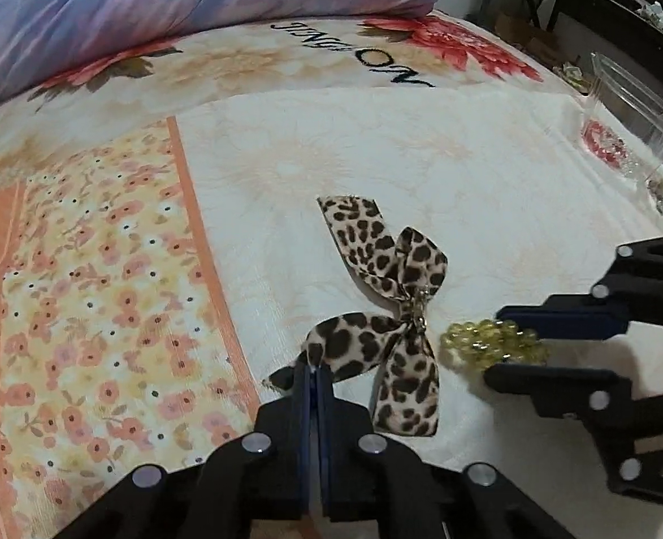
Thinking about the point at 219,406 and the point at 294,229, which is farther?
the point at 294,229

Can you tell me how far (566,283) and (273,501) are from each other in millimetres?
181

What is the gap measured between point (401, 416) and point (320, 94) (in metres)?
0.203

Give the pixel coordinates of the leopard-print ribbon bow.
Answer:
(387, 293)

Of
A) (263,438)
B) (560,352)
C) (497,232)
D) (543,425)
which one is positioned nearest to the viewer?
(263,438)

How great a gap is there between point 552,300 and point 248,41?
375 mm

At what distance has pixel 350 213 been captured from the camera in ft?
0.529

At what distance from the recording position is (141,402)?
10.2cm

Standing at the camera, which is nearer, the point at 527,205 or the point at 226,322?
the point at 226,322

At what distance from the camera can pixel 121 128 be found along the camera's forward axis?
200 millimetres

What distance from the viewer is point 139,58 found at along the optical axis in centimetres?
28.1

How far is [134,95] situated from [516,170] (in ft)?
0.982

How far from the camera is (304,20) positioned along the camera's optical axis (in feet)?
1.269

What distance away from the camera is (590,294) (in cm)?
11.5

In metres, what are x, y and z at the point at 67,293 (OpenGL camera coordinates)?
(-0.113, -0.008, -0.118)

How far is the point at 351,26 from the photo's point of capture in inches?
14.97

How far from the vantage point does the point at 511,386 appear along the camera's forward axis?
0.115 m

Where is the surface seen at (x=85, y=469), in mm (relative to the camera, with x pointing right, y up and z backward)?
(-85, -68, -83)
